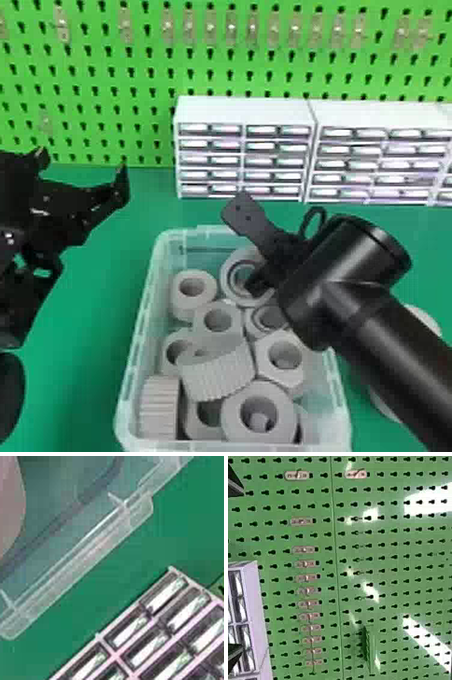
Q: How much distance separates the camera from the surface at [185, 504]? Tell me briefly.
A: 47.8 centimetres or so.
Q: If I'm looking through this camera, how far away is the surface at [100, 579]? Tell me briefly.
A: The camera is 45.0 centimetres from the surface at [100, 579].
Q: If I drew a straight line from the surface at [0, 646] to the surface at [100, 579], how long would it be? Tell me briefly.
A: They're about 16.6 centimetres apart.
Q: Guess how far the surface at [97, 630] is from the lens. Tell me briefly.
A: It's about 50.7 centimetres away.
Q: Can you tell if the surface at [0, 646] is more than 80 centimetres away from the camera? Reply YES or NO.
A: NO.
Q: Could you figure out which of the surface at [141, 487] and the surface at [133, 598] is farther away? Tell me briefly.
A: It's the surface at [133, 598].
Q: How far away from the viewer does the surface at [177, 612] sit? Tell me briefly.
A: It's 47.6 centimetres away.
